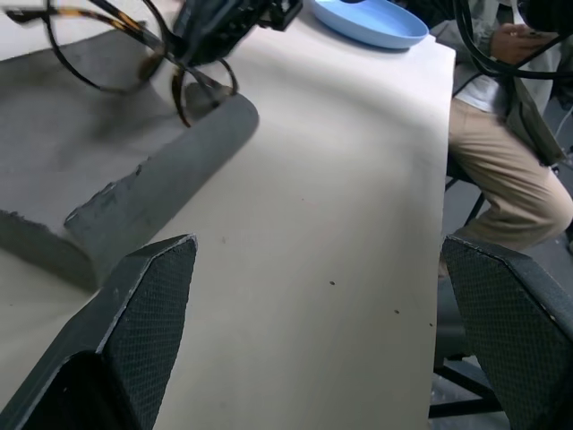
> Is there a seated person in this image?
Yes.
